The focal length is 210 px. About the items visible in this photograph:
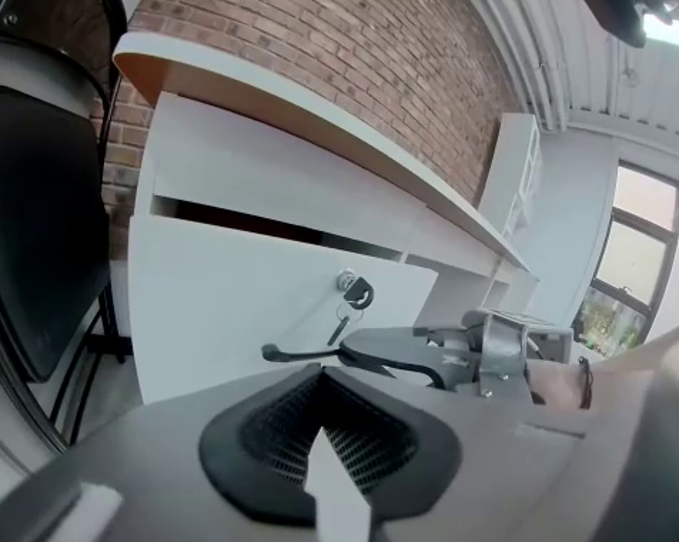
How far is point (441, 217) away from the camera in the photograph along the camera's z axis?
0.35 metres

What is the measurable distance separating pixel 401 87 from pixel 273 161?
1.04 meters

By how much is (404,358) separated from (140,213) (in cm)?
23.2

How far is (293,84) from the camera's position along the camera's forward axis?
0.10 metres

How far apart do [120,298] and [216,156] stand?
733mm

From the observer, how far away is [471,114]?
3.823 ft

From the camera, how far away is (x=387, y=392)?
8.2 centimetres

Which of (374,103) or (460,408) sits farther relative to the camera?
(374,103)

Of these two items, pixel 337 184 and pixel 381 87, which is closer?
pixel 337 184

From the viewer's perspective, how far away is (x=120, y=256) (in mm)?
482

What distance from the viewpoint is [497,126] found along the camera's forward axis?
4.690 feet

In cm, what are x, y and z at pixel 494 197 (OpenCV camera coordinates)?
(118.5, -54.4, 141.8)

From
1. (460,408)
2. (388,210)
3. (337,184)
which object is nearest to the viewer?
(460,408)

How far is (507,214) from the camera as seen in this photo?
135.2cm

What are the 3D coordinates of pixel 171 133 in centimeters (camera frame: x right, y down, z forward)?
(-12.3, -10.2, 11.5)

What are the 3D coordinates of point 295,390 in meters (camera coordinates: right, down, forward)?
(-0.018, 0.051, 0.084)

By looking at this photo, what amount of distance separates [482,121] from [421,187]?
1784 millimetres

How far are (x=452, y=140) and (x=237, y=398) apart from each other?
156.6 centimetres

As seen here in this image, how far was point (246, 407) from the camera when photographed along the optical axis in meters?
0.07

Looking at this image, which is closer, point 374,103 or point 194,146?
point 194,146

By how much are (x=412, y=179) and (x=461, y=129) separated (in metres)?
1.46

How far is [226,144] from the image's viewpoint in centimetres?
14.1

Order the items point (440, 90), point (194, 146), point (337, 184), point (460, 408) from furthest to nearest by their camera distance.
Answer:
1. point (440, 90)
2. point (337, 184)
3. point (194, 146)
4. point (460, 408)
